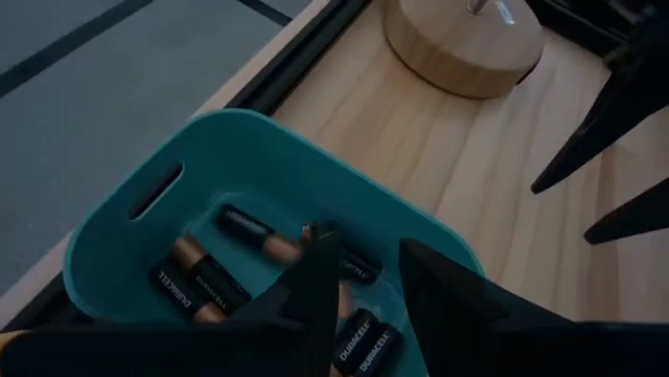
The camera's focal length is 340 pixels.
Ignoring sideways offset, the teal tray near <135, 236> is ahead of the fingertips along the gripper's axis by 3.3 centimetres.
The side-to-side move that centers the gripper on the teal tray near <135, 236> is 9.7 centimetres left.
